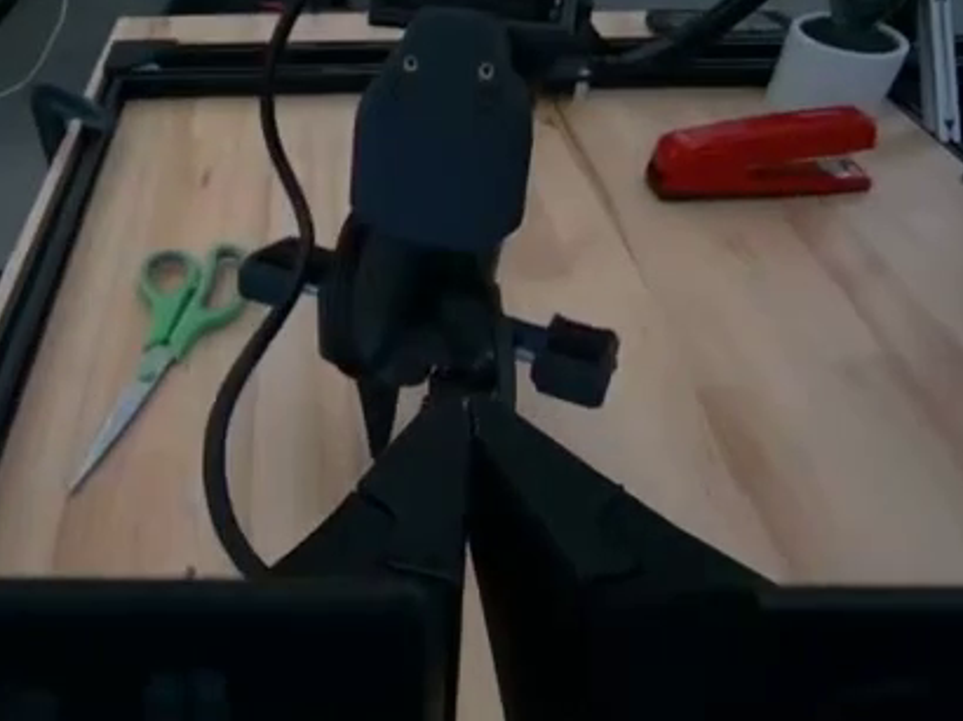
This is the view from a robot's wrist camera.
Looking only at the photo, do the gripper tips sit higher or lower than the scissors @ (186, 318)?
lower
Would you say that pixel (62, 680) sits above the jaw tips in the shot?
no
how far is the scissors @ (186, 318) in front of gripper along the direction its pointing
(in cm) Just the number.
33.7
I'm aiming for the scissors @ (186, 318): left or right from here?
left
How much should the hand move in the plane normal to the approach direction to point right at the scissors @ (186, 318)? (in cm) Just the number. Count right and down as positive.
-14.7, 11.1
